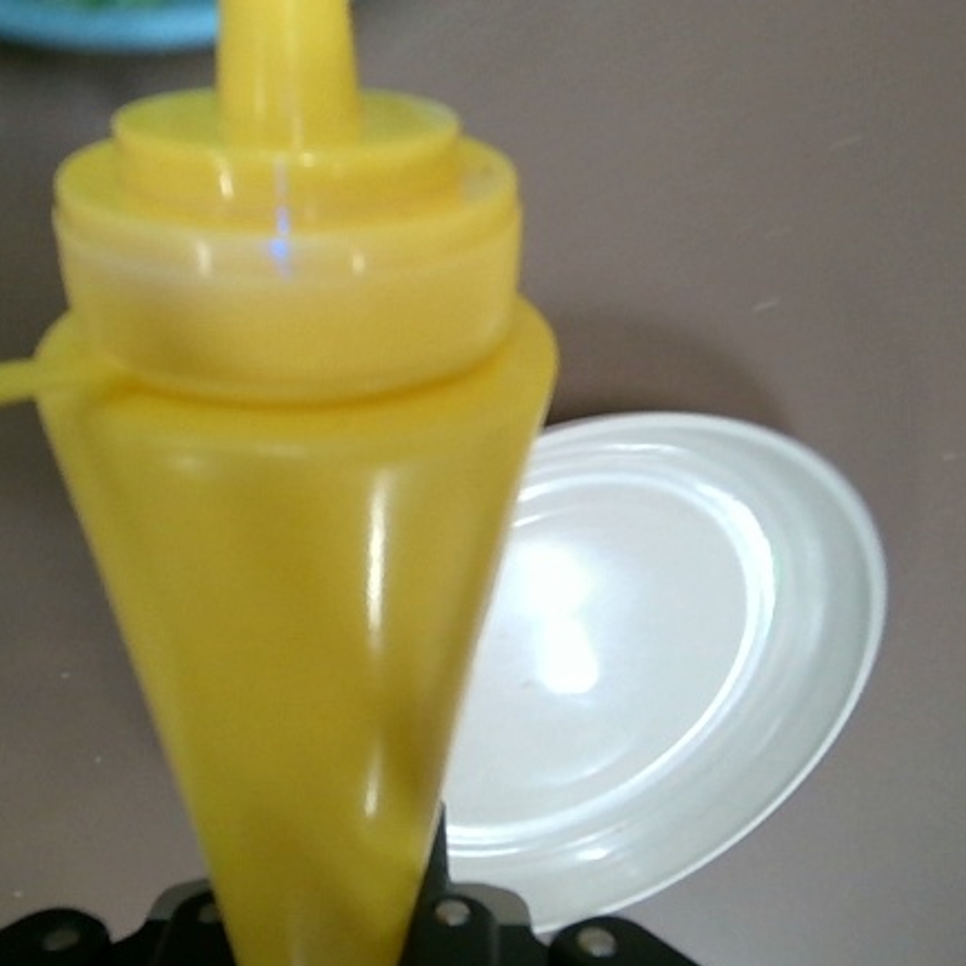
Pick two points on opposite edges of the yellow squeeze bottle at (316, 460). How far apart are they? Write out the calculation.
Physical span ≈ 14.4 cm
Opposite edges: (219, 45), (417, 893)
Apparent span = √((417 - 219)² + (893 - 45)²) = 871 px
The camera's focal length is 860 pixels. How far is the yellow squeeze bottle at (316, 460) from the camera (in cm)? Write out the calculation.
Distance = focal length · physical span / apparent span = 860 · 14.4 / 871 = 14.2 cm
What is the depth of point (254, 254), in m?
0.138
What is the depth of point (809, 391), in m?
0.248
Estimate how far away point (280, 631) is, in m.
0.123
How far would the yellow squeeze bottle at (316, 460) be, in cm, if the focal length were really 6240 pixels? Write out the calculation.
Distance = focal length · physical span / apparent span = 6240 · 14.4 / 871 = 103.2 cm
